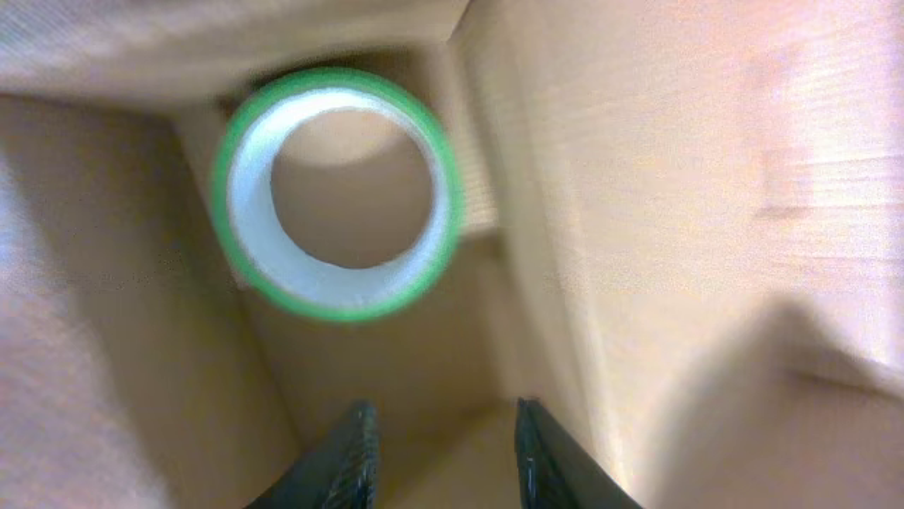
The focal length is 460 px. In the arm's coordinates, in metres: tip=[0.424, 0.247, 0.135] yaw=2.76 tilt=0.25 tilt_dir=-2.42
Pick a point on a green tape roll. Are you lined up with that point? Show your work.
Green tape roll: at (321, 290)
Spot straight below the gripper: (420, 280)
Gap right in the picture ≈ -0.043 m
Gap up in the picture ≈ -0.003 m
Picture right, in the arm's axes = (cos(yaw), sin(yaw)) = (cos(2.76), sin(2.76)) = (-0.928, 0.372)
Picture up, in the arm's axes = (-sin(yaw), cos(yaw)) = (-0.372, -0.928)
Move = gap right × picture right + gap up × picture up = -0.043 × (-0.928, 0.372) + (-0.003) × (-0.372, -0.928) = (0.041, -0.013) m
New position = tip + move = (0.424, 0.247) + (0.041, -0.013) = (0.465, 0.234) m
Distance to move = √(0.041² + (-0.013)²) = 0.043 m
Lined up (within 0.02 m)? 0.043 ≥ 0.02, so no
